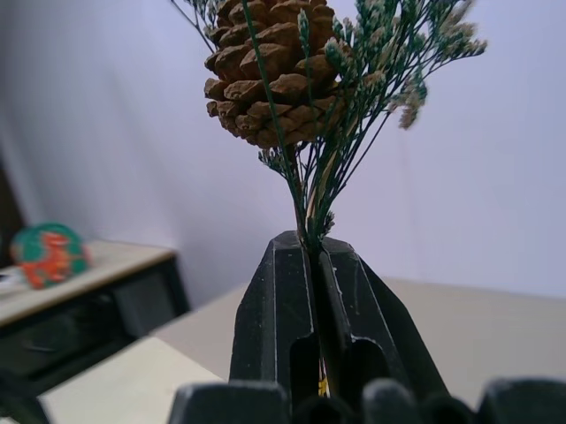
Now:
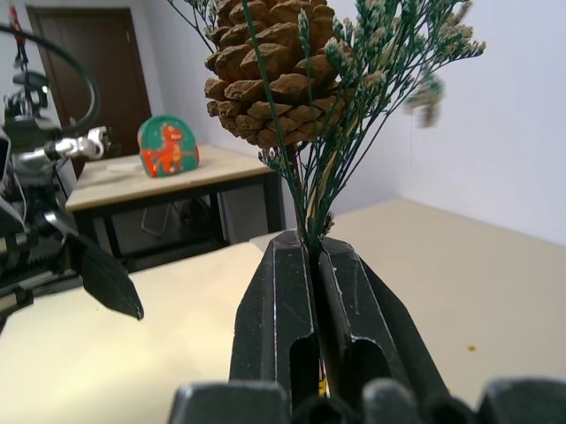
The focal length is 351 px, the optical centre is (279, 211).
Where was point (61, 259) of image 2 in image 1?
out of view
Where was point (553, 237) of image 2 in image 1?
[383, 271]
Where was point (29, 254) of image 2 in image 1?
out of view
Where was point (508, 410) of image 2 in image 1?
on the gripper
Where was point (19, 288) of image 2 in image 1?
out of view
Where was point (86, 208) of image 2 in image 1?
out of view
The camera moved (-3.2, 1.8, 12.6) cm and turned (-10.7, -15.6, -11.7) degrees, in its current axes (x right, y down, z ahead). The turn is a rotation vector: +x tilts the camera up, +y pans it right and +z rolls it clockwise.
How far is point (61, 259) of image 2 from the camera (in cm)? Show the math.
Same point in image 1: out of view, so can't triangulate
Depth ≈ 20.6 cm
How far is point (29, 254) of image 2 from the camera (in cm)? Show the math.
Same point in image 1: out of view, so can't triangulate
Depth ≈ 19.5 cm
